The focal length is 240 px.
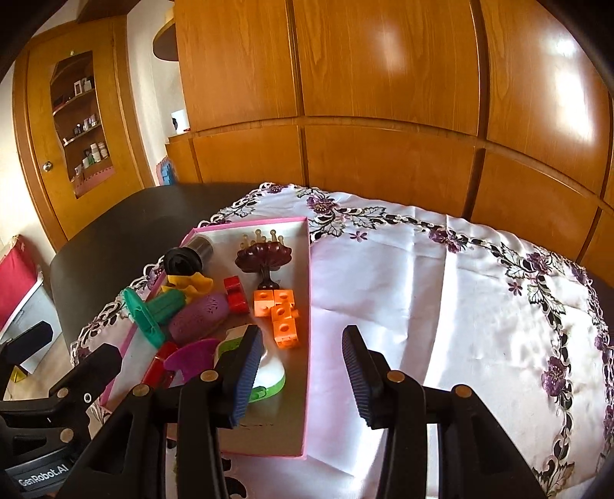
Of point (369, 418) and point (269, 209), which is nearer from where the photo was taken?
point (369, 418)

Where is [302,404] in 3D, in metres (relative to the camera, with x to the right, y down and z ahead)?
(0.000, 0.110, 0.168)

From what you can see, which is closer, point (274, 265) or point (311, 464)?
point (311, 464)

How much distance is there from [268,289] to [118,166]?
1937 mm

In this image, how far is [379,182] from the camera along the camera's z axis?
472 millimetres

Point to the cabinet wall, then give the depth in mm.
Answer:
[384,115], 372 mm

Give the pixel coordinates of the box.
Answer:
(307, 306)

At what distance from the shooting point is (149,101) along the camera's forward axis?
3.679 feet

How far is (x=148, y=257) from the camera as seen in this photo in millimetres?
369

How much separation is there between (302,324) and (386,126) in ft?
1.347

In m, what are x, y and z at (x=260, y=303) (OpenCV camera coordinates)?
(-0.040, 0.035, 0.226)

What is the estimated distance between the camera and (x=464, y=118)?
297 mm

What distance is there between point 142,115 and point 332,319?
2.036 meters

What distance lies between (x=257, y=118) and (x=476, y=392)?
64.8cm

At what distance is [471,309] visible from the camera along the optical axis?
0.748ft

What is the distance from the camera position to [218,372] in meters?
0.079

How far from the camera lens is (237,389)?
0.072 meters

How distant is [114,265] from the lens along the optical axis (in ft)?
1.202

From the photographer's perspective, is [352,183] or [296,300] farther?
[352,183]

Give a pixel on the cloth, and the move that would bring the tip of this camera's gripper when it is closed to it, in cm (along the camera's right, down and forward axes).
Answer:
(441,306), offset (15.9, 0.8, 10.6)
